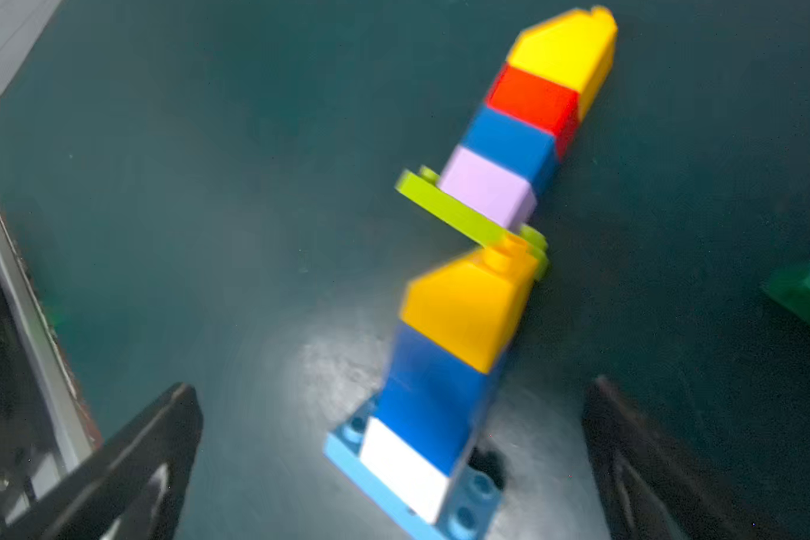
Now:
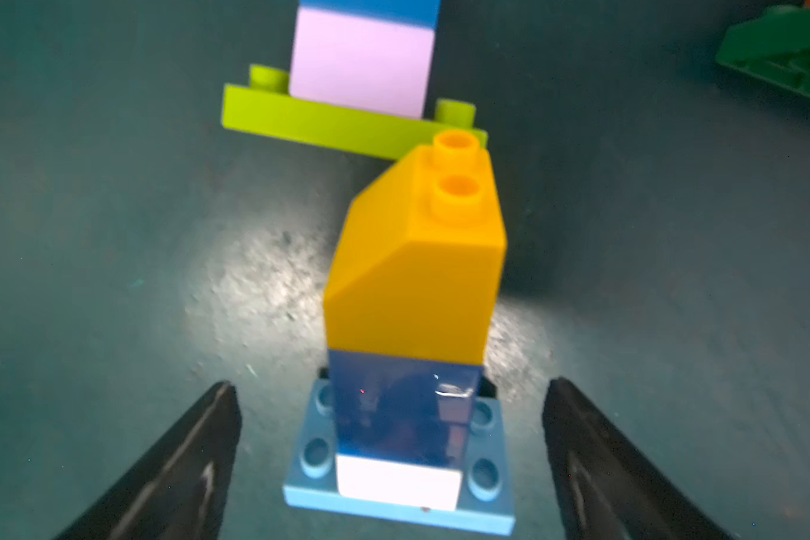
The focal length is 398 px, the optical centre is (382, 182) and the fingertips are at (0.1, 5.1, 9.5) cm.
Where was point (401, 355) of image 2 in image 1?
[441, 344]
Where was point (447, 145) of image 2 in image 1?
[509, 239]
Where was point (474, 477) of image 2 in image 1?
[456, 515]
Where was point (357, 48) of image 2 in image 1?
[483, 177]
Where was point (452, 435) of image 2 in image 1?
[456, 445]
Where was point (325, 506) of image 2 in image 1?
[343, 466]
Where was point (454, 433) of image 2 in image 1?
[457, 442]
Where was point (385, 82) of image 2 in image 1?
[493, 201]
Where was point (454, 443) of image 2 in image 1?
[454, 459]
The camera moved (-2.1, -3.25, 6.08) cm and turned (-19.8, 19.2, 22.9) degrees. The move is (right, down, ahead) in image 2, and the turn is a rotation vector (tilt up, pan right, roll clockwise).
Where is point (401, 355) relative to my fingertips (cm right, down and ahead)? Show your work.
Same point in image 1: (441, 344)
Lens distortion: small
With the camera's turn undone = (441, 344) rotated by (19.8, -19.2, -22.9) degrees = (337, 193)
Shift in y = 193 - 355 = -162 px
Pixels from centre = 193 - 182 = 11 px
Depth = (focal length * move down - pixels from centre * move ahead) / shift = (398 * (-3.25) - 11 * 6.08) / (-162) = (-1293.5 - 66.88) / (-162) = -1360.38 / (-162) = 8.4 cm
Right of the camera ~ 0.4 cm
Down from the camera ~ 3.4 cm
From the fingertips = (right, down, depth) - fingertips = (0.4, 3.4, 8.4) - (0.1, 5.1, 9.5) = (0.3, -1.7, -1.1) cm
Is that point where the fingertips would close? no
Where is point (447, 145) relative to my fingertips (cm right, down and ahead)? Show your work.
Same point in image 1: (509, 239)
Lens distortion: small
With the camera's turn undone = (509, 239) rotated by (19.8, -19.2, -22.9) degrees = (359, 76)
Shift in x = 359 - 447 = -88 px
Pixels from centre = 359 - 382 = -23 px
Depth = (focal length * move right - pixels from centre * move ahead) / shift = (398 * (-2.1) - (-23) * 6.08) / (-88) = (-835.8 - (-139.84)) / (-88) = -695.96 / (-88) = 7.9 cm
Right of the camera = (x - centre x) * depth / focal length = (447 - 382) * 7.9 / 398 = 1.3 cm
Down from the camera = (y - centre y) * depth / focal length = (145 - 182) * 7.9 / 398 = -0.7 cm
From the fingertips = (right, down, depth) - fingertips = (1.3, -0.7, 7.9) - (0.1, 5.1, 9.5) = (1.2, -5.8, -1.6) cm
Is that point where the fingertips would close? no
